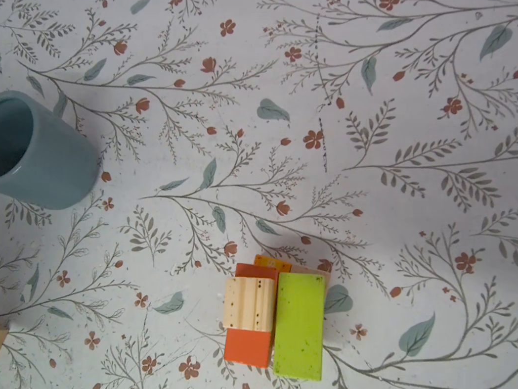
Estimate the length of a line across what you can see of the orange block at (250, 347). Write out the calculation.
Actual size: about 3.0 cm
Endpoints: (225, 344), (271, 350)
Apparent size = sqrt((271 - 225)^2 + (350 - 344)^2) = 46 px
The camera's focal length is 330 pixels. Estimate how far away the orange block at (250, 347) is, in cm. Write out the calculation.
Distance = focal length * actual size / apparent size = 330 * 3.0 / 46 = 21.5 cm
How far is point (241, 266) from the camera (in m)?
0.23
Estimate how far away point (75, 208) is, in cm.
32.0
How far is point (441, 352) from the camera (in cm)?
22.6
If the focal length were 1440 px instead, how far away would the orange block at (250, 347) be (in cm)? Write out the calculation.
Distance = focal length * actual size / apparent size = 1440 * 3.0 / 46 = 93.9 cm
